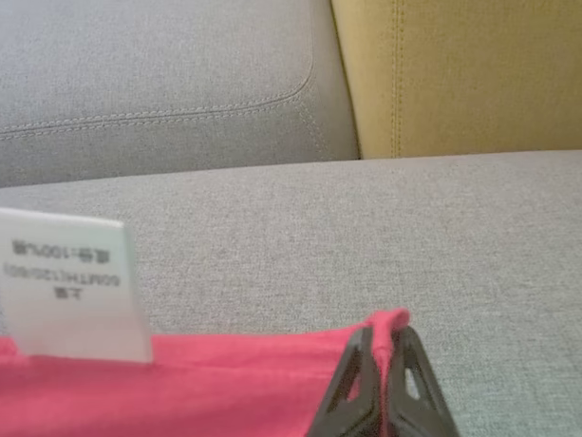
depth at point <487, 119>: 38.6cm
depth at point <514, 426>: 13.8cm
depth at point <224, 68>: 47.7cm
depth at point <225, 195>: 28.1cm
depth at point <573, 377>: 15.0cm
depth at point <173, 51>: 49.3cm
